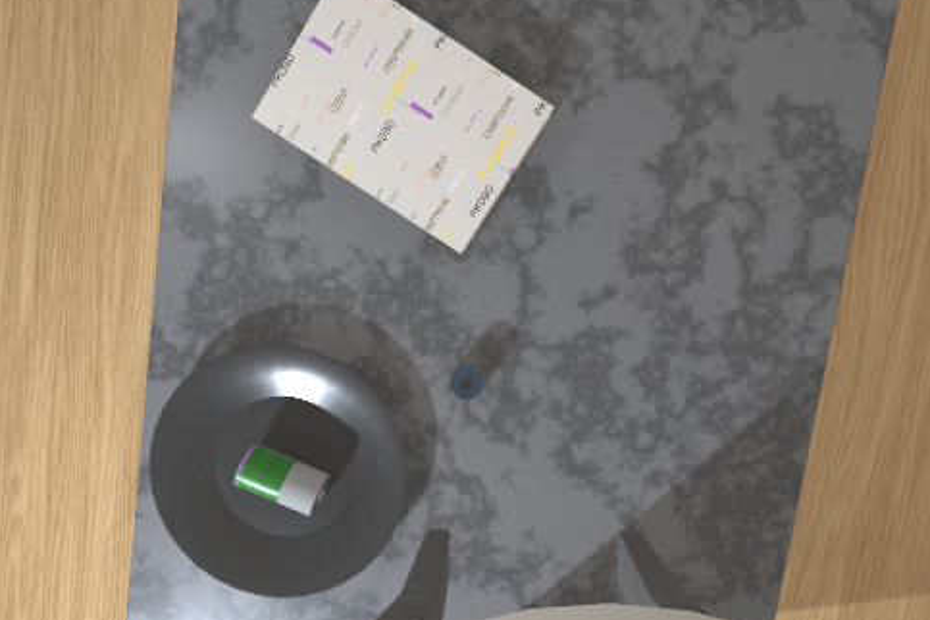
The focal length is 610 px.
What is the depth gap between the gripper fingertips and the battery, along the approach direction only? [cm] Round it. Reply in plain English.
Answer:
The gripper's remaining advance to be level with the battery is 29 cm.
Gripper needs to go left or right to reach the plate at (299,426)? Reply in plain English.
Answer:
The lateral correction needed for the plate is to the left.
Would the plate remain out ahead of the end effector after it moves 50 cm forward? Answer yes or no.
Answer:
No
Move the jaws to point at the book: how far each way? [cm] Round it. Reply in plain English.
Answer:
For a straight-on approach to the book, shift the end effector 7 cm left and 18 cm up.
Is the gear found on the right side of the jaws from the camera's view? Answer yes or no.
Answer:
No
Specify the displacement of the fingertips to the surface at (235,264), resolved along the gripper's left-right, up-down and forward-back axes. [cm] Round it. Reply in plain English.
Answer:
In the tool frame, the surface at (235,264) is offset from the fingertips by 21 cm left, 8 cm up and 32 cm forward.
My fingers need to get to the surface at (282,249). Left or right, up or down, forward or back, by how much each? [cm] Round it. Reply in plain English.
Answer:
Your fingertips get to the surface at (282,249) if you move the hand 17 cm left, 9 cm up and 32 cm forward.
